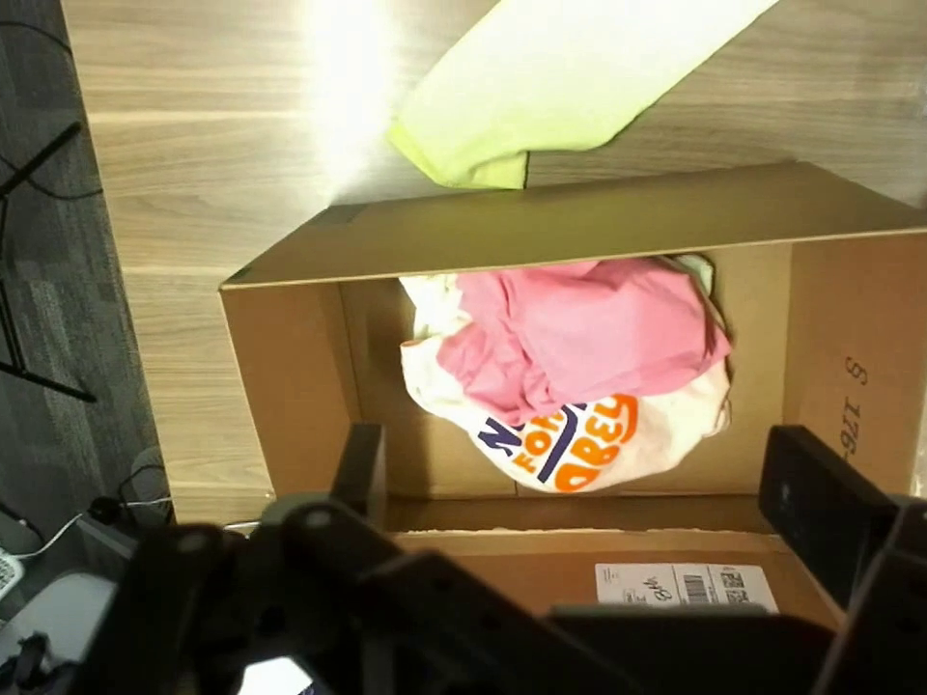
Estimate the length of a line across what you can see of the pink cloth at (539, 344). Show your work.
Actual span ≈ 26.6 cm
Edges: (438, 355), (717, 326)
Span in the image = sqrt((717 - 438)^2 + (355 - 326)^2) = 281 px
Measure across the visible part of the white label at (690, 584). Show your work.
Actual span ≈ 15.2 cm
Edges: (596, 580), (769, 589)
Span in the image = sqrt((769 - 596)^2 + (589 - 580)^2) = 173 px
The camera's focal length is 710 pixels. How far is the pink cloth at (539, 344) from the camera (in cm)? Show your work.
Distance = focal length * actual span / span in the image = 710 * 26.6 / 281 = 67.2 cm
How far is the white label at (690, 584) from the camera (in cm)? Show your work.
Distance = focal length * actual span / span in the image = 710 * 15.2 / 173 = 62.4 cm
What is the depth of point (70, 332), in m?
1.717
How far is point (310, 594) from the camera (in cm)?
11.1
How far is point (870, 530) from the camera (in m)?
0.124
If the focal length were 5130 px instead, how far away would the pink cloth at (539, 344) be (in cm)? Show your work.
Distance = focal length * actual span / span in the image = 5130 * 26.6 / 281 = 485.6 cm
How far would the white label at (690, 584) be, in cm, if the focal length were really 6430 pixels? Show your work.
Distance = focal length * actual span / span in the image = 6430 * 15.2 / 173 = 564.9 cm
